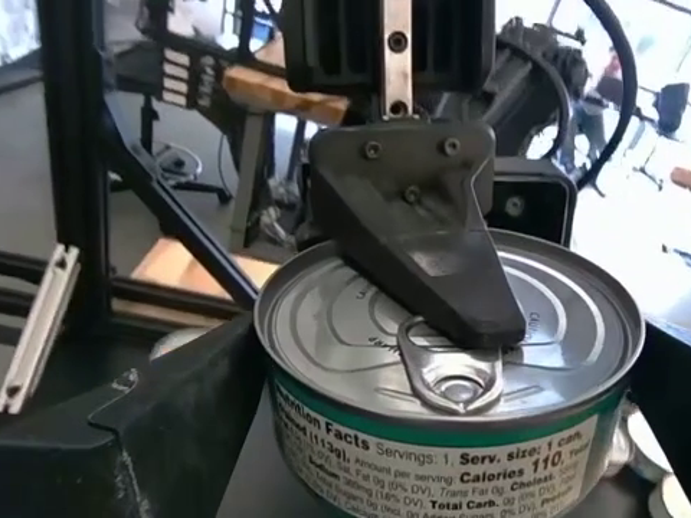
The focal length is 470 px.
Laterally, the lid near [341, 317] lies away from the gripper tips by 0.025 m to the left.
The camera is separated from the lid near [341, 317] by 0.100 m.
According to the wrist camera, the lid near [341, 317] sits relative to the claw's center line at 0.008 m up.
